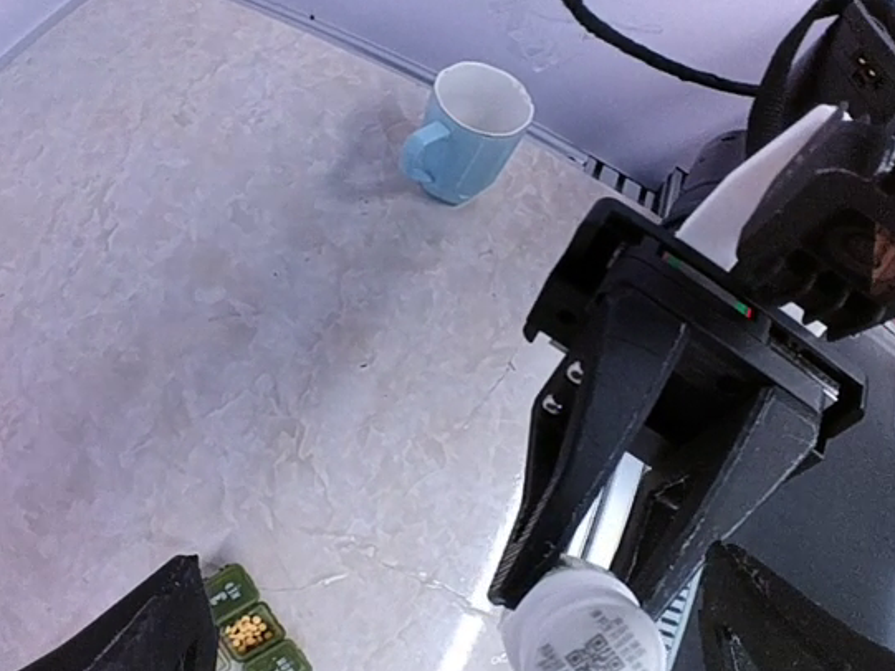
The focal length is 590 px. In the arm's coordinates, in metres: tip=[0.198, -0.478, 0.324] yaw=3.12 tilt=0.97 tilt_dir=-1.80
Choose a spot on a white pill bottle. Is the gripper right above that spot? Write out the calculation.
White pill bottle: at (581, 638)
Spot straight below the gripper: (328, 584)
Gap right in the picture ≈ 0.019 m
Gap up in the picture ≈ -0.010 m
Picture right, in the arm's axes = (cos(yaw), sin(yaw)) = (cos(3.12), sin(3.12)) = (-1.000, 0.022)
Picture up, in the arm's axes = (-sin(yaw), cos(yaw)) = (-0.022, -1.000)
Move = gap right × picture right + gap up × picture up = 0.019 × (-1.000, 0.022) + (-0.010) × (-0.022, -1.000) = (-0.019, 0.010) m
Goal = tip + move = (0.198, -0.478) + (-0.019, 0.010) = (0.179, -0.468) m
Distance to move = √((-0.019)² + 0.010²) = 0.021 m
Lined up (within 0.02 m)? 0.021 ≥ 0.02, so no
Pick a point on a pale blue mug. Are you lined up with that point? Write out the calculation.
Pale blue mug: at (482, 109)
Spot straight below the gripper: (328, 584)
Gap right in the picture ≈ 0.096 m
Gap up in the picture ≈ 0.363 m
Picture right, in the arm's axes = (cos(yaw), sin(yaw)) = (cos(3.12), sin(3.12)) = (-1.000, 0.022)
Picture up, in the arm's axes = (-sin(yaw), cos(yaw)) = (-0.022, -1.000)
Move = gap right × picture right + gap up × picture up = 0.096 × (-1.000, 0.022) + 0.363 × (-0.022, -1.000) = (-0.104, -0.361) m
Goal = tip + move = (0.198, -0.478) + (-0.104, -0.361) = (0.094, -0.839) m
Distance to move = √((-0.104)² + (-0.361)²) = 0.376 m
Lined up (within 0.02 m)? 0.376 ≥ 0.02, so no
